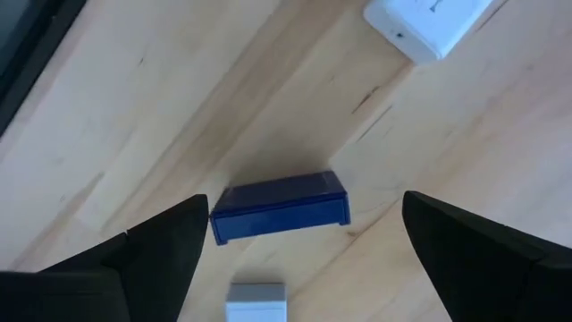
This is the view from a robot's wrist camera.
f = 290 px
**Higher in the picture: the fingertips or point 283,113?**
In the picture, point 283,113 appears higher than the fingertips.

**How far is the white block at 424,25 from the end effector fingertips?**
Roughly 3.4 inches.

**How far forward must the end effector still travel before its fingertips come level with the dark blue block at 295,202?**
About 0.7 inches along the axis.

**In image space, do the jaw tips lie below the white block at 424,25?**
Yes.

